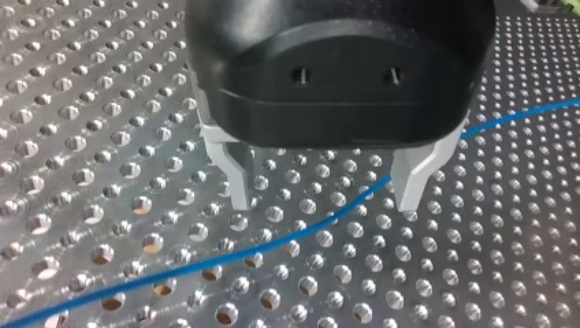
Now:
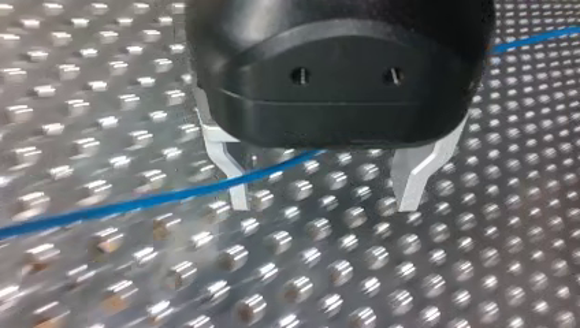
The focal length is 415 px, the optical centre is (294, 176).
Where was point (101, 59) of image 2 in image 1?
[156, 124]
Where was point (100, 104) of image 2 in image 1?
[156, 165]
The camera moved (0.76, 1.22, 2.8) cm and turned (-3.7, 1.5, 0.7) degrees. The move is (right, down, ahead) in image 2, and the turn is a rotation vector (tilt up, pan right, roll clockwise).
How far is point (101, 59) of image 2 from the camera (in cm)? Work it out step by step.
Same point in image 1: (156, 124)
Lens distortion: small
Without the rotation = (156, 124) rotated by (3.7, -1.5, -0.7) degrees = (142, 98)
Disparity in x = 142 - 101 = 41 px
Pixels from centre = 142 - 294 = -152 px
Depth = (focal length * move right - pixels from centre * move ahead) / disparity = (415 * 0.76 - (-152) * 2.8) / 41 = (315.4 - (-425.6)) / 41 = 741 / 41 = 18.1 cm
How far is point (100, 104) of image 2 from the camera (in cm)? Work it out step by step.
Same point in image 1: (156, 165)
Lens distortion: small
Without the rotation = (156, 165) rotated by (3.7, -1.5, -0.7) degrees = (143, 140)
Disparity in x = 143 - 100 = 43 px
Pixels from centre = 143 - 294 = -151 px
Depth = (focal length * move right - pixels from centre * move ahead) / disparity = (415 * 0.76 - (-151) * 2.8) / 43 = (315.4 - (-422.8)) / 43 = 738.2 / 43 = 17.2 cm
